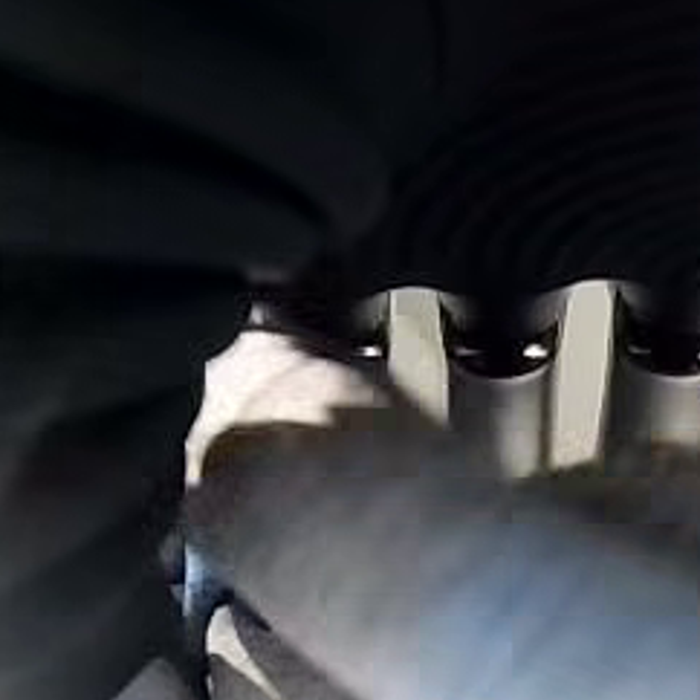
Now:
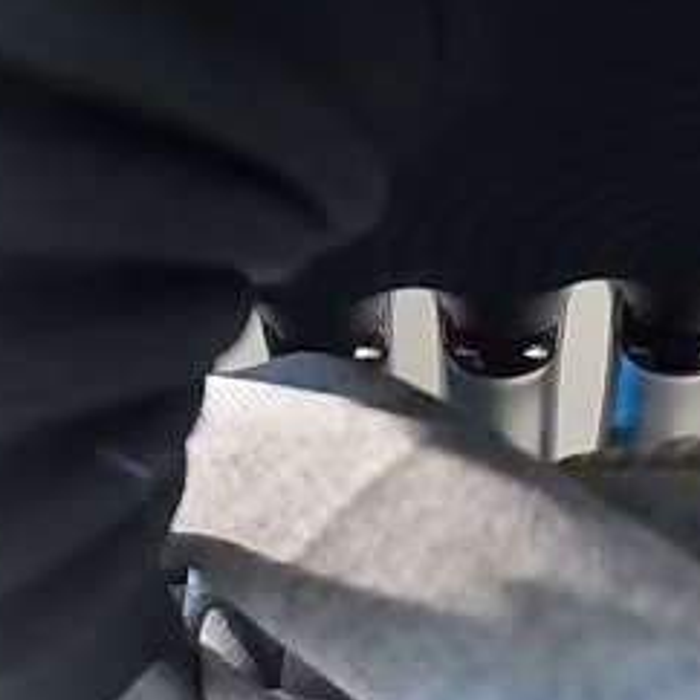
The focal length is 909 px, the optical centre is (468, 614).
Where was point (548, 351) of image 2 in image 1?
on the gripper
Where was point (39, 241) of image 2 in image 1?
on the gripper
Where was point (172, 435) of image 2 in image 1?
on the gripper
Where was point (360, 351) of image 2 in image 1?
on the gripper
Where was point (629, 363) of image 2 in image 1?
on the gripper
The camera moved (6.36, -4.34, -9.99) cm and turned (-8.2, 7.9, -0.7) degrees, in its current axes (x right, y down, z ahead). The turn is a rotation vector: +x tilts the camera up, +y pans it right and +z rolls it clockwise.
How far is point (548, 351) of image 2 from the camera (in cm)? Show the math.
In image 1: it moves with the camera, so can't triangulate
Depth ≈ 12.7 cm
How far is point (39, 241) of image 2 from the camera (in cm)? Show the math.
In image 1: it moves with the camera, so can't triangulate
Depth ≈ 5.5 cm
